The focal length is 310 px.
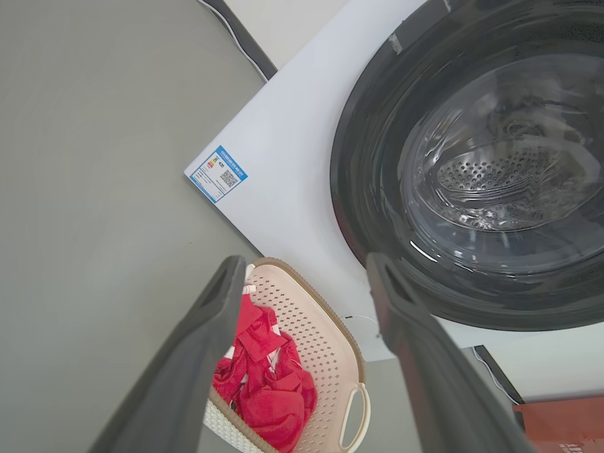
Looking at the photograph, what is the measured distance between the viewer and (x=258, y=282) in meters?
0.464

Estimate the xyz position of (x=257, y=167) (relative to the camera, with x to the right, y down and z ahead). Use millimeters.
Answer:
(-58, -78, 411)

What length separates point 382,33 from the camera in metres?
0.270

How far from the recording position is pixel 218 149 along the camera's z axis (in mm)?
419

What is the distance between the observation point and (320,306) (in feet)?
1.559

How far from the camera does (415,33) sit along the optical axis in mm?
247

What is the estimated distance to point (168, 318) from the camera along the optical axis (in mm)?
408

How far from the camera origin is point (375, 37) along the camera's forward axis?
27.5cm

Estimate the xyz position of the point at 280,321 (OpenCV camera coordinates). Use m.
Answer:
(-0.033, 0.155, 0.488)

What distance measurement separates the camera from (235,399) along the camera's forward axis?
0.417 metres
